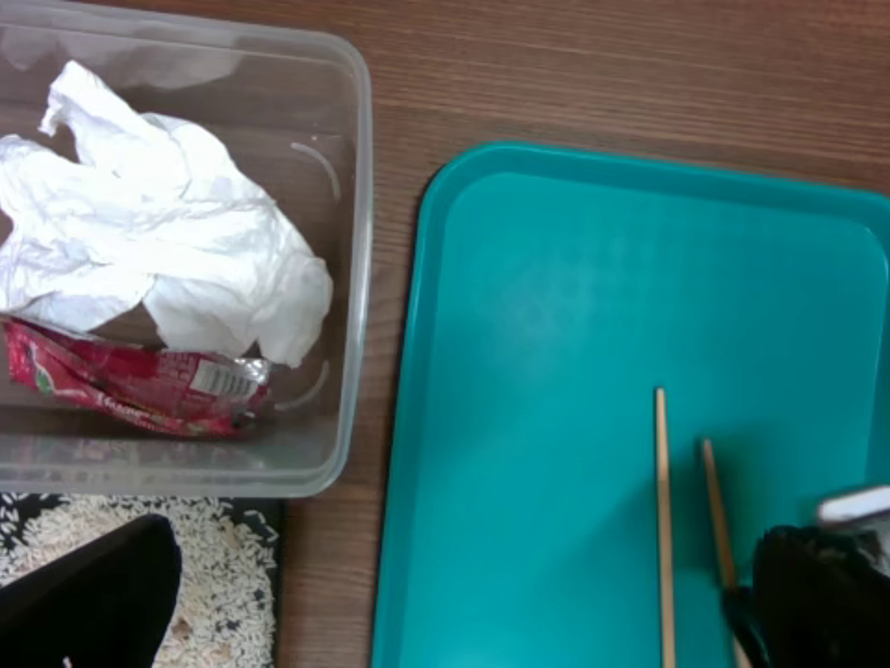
### Any idea how wide the red wrapper is? Reply in plain English.
Probably around 3.9 centimeters.

### Please, the length of the red wrapper? Reply in plain English.
Somewhere around 12.3 centimeters.

